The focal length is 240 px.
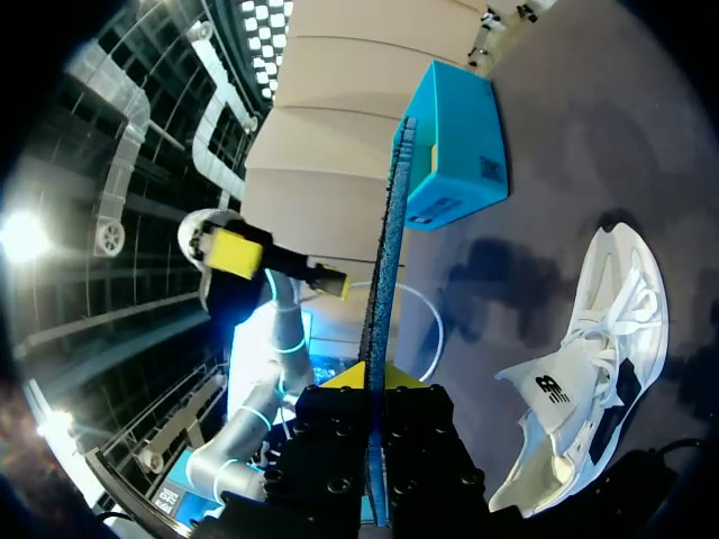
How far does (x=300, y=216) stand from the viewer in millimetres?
1744

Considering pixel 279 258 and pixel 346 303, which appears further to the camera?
pixel 346 303

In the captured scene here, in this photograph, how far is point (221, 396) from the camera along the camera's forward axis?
576.7 centimetres

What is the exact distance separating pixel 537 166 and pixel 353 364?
2.166 meters

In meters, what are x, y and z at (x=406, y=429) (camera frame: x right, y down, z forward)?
(0.010, 0.052, 0.068)

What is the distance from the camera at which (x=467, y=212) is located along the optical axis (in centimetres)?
46.2

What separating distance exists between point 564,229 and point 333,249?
68.31 inches

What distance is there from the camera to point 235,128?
4.950 m

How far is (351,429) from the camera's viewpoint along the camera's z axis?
0.069 meters

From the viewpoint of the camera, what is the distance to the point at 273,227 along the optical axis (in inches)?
68.33

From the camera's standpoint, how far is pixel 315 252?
1839mm

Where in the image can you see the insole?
(382, 303)

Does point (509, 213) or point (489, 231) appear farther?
point (489, 231)

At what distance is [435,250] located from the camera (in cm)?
64.1

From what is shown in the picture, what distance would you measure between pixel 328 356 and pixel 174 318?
502.2 cm

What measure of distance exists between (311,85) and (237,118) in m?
5.374

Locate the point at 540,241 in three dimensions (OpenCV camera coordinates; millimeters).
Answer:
(231, -48, 270)

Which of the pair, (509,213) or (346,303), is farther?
(346,303)
